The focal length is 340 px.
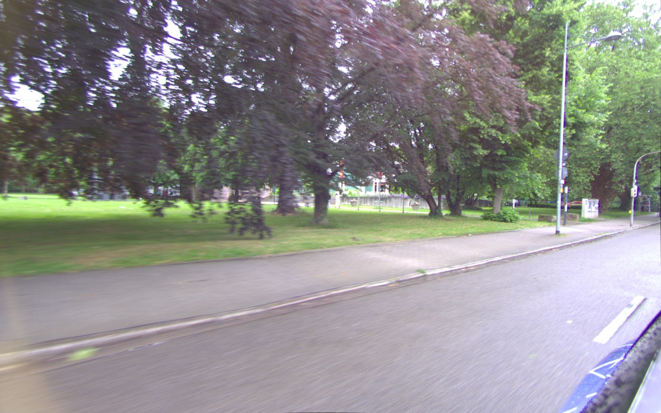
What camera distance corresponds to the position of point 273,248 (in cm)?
862

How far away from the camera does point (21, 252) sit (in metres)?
6.71

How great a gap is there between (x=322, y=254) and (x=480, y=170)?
20052mm

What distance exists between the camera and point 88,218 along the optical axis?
49.6 ft

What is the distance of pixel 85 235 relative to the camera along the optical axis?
9424 mm

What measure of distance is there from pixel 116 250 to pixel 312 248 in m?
4.51

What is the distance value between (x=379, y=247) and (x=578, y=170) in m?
41.2

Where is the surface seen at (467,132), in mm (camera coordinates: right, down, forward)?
(8434, -3998, 20343)

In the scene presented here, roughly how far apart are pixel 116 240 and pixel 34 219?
8148 mm

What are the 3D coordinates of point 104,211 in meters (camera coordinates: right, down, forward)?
(-12.72, 0.49, 19.59)

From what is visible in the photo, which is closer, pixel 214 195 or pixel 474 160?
pixel 214 195

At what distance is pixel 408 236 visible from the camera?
12004mm

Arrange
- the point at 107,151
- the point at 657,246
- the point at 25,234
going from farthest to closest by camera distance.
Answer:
the point at 657,246 > the point at 25,234 > the point at 107,151

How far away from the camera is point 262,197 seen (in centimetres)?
952

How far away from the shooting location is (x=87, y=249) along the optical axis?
7346 millimetres

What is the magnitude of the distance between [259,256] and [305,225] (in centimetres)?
612

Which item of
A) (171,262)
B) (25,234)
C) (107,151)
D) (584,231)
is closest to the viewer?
(107,151)

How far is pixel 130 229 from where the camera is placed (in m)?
11.4

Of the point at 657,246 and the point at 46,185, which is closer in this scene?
the point at 657,246

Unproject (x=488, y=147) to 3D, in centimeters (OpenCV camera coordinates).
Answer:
(1008, -332, 2126)

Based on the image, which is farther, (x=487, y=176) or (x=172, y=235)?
(x=487, y=176)

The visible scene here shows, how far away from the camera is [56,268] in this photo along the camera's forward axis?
583 cm

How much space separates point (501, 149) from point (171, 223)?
1801 cm
